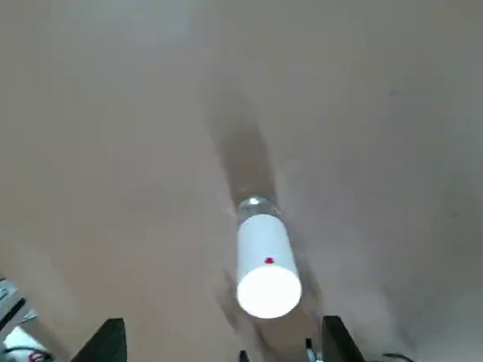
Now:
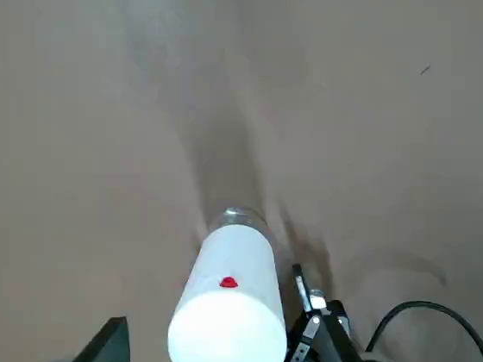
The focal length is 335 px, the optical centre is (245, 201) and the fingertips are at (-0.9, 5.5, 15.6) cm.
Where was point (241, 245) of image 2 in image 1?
[269, 230]
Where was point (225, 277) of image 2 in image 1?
[267, 257]
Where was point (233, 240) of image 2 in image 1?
[263, 226]
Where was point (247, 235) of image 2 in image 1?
[271, 222]
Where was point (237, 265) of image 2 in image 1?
[271, 247]
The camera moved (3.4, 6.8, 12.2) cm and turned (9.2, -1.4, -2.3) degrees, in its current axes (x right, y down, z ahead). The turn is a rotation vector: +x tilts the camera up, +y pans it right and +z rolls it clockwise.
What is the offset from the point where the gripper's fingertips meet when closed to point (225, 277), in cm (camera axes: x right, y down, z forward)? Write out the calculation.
Match in image 1: (267, 257)
Lens distortion: small
With the camera's turn undone = (267, 257) rotated by (-9.2, 1.4, 2.3) degrees = (273, 316)
Disparity in x = 273 - 225 = 48 px
Pixels from centre = 273 - 245 = 28 px
Depth = (focal length * move right - pixels from centre * move ahead) / disparity = (335 * 3.4 - 28 * 12.2) / 48 = (1139 - 341.6) / 48 = 797.4 / 48 = 16.6 cm
Right of the camera = (x - centre x) * depth / focal length = (225 - 245) * 16.6 / 335 = -1.0 cm
Down from the camera = (y - centre y) * depth / focal length = (277 - 201) * 16.6 / 335 = 3.8 cm
Offset = (right, down, depth) - fingertips = (-1.0, 3.8, 16.6) - (-0.9, 5.5, 15.6) = (-0.1, -1.7, 1.0) cm
Between the fingers? maybe
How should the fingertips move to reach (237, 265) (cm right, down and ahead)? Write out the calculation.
Match in image 1: (271, 247)
Lens distortion: small
With the camera's turn undone = (271, 247) rotated by (-9.2, 1.4, 2.3) degrees = (277, 305)
Disparity in x = 277 - 237 = 40 px
Pixels from centre = 277 - 245 = 32 px
Depth = (focal length * move right - pixels from centre * move ahead) / disparity = (335 * 3.4 - 32 * 12.2) / 40 = (1139 - 390.4) / 40 = 748.6 / 40 = 18.7 cm
Right of the camera = (x - centre x) * depth / focal length = (237 - 245) * 18.7 / 335 = -0.4 cm
Down from the camera = (y - centre y) * depth / focal length = (265 - 201) * 18.7 / 335 = 3.6 cm
Offset = (right, down, depth) - fingertips = (-0.4, 3.6, 18.7) - (-0.9, 5.5, 15.6) = (0.5, -1.9, 3.1) cm
Between the fingers? no
